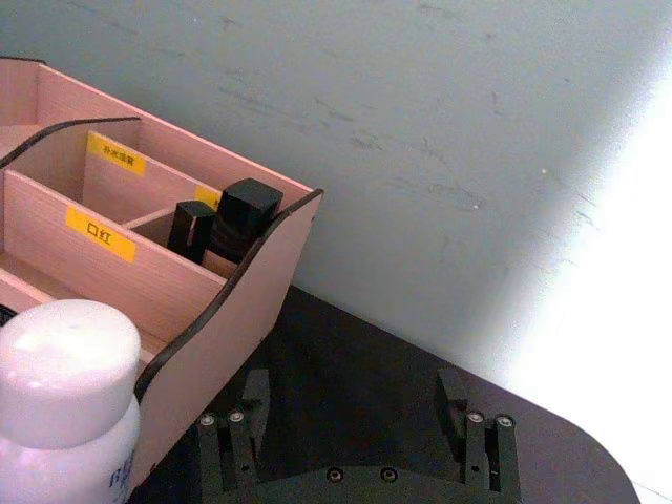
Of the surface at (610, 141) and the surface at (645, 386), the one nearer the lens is the surface at (610, 141).
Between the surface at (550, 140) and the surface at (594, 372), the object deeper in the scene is the surface at (594, 372).
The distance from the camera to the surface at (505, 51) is 33.1 centimeters.
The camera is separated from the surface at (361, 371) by 36.5 centimeters.
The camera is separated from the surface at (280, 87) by 39.2 centimeters.
